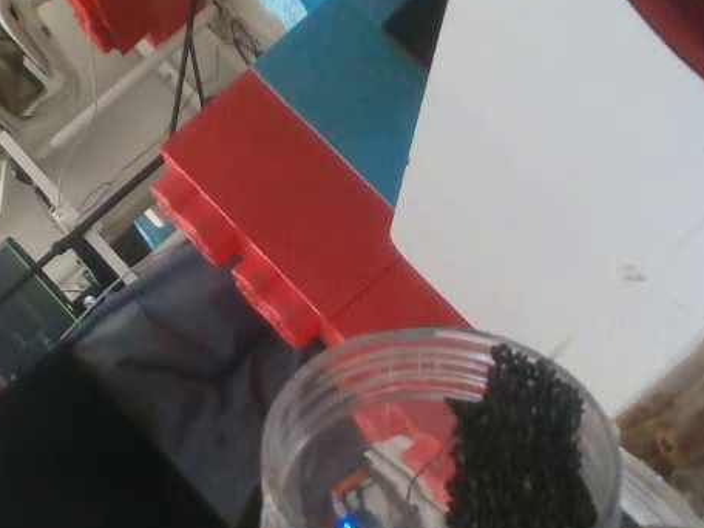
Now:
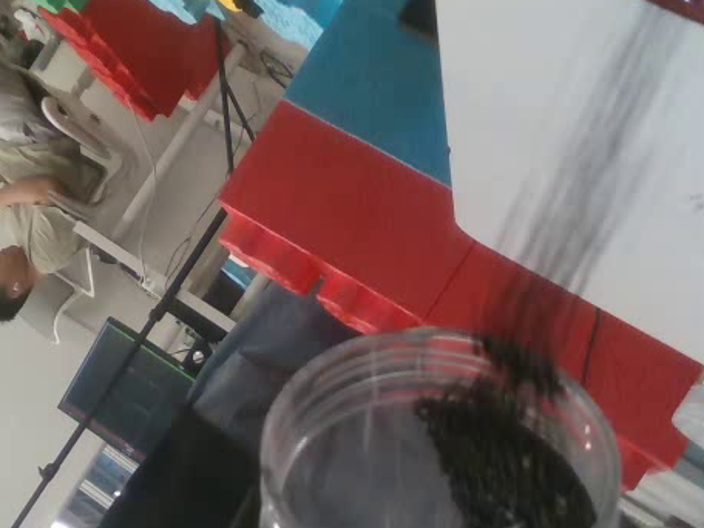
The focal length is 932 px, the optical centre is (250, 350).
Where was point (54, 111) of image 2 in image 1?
[5, 11]
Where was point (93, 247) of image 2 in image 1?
[11, 162]
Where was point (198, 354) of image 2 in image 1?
[89, 299]
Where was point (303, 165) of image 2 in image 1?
[253, 139]
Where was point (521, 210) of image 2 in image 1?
[458, 239]
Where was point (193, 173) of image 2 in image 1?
[133, 119]
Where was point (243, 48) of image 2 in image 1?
[216, 10]
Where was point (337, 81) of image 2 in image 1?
[308, 66]
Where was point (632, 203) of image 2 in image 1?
[568, 258]
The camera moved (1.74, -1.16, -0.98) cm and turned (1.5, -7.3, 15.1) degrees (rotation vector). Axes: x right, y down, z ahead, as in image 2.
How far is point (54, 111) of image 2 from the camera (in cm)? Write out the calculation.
Same point in image 1: (5, 11)
Lens distortion: small
With the camera's turn undone = (5, 11) rotated by (-1.5, 7.3, -15.1) degrees = (56, 105)
Disparity in y = 105 - 111 = -6 px, too small to triangulate
Depth: about 277.7 cm
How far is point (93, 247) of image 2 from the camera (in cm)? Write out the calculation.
Same point in image 1: (11, 162)
Lens distortion: small
With the camera's turn undone = (11, 162) rotated by (-1.5, 7.3, -15.1) degrees = (98, 243)
Disparity in x = 98 - 93 = 5 px, too small to triangulate
Depth: about 274.1 cm
